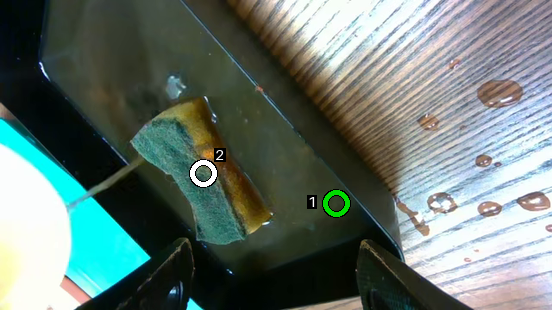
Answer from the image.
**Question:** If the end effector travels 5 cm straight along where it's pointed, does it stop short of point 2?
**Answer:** yes

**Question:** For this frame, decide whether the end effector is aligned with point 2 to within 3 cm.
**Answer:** no

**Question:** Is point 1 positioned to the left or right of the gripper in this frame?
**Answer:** right

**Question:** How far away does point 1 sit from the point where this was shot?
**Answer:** 16.9 cm

